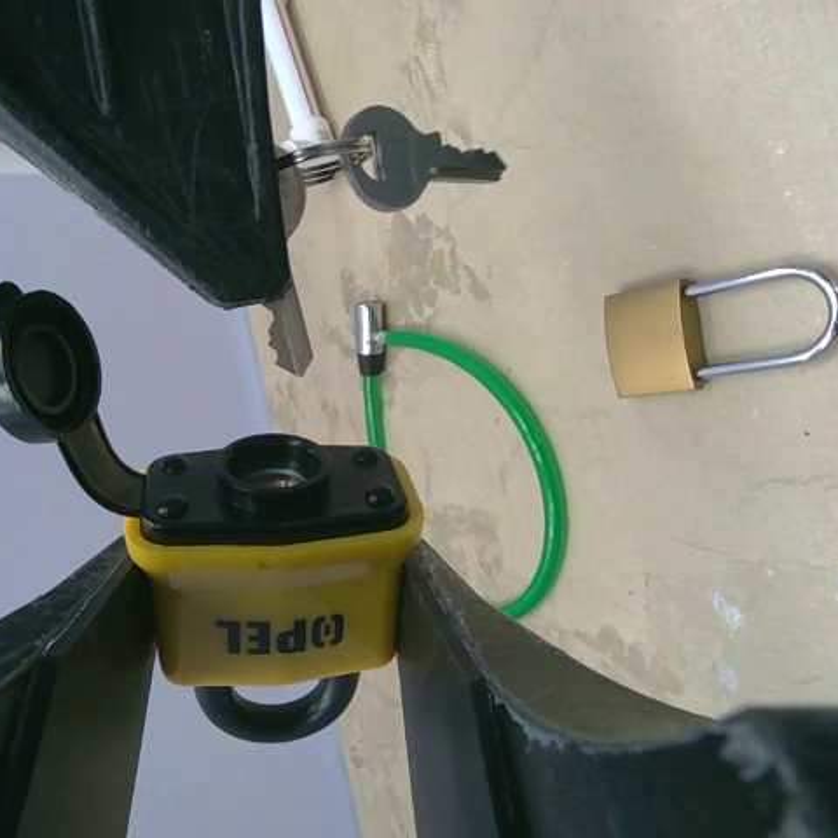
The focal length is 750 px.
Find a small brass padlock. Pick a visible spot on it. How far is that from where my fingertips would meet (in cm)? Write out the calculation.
Where the fingertips would meet: at (278, 548), depth ~ 14.8 cm
Small brass padlock: at (653, 327), depth ~ 38.3 cm
Ahead = object depth - fingertip depth = 38.3 - 14.8 = 23.5 cm
Right of the fingertips ~ 18.0 cm
Down from the fingertips ~ -7.5 cm
Total distance = sqrt(ahead**2 + right**2 + down**2) = sqrt(23.5**2 + 18.0**2 + (-7.5)**2) = 30.5 cm
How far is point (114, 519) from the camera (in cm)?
72.5
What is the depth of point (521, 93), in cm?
45.2
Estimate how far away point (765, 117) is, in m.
0.338
